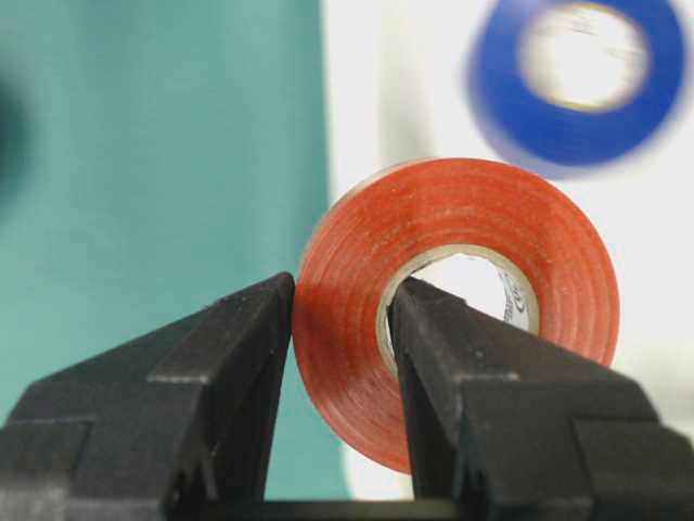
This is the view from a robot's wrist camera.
Input: In this picture, how far from the camera is the red tape roll at 488,212? A rough figure will do.
Output: 6 in
Input: Calculate the distance from the red tape roll at 488,212 to the spot at pixel 525,83. A rough figure will do.
Output: 4 in
Input: depth from camera for the spot at pixel 641,382
A rough figure will do.
Output: 9 in
Input: Tell me how far into the scene the spot at pixel 644,333 sits, measured from the camera. A rough figure will do.
Output: 9 in
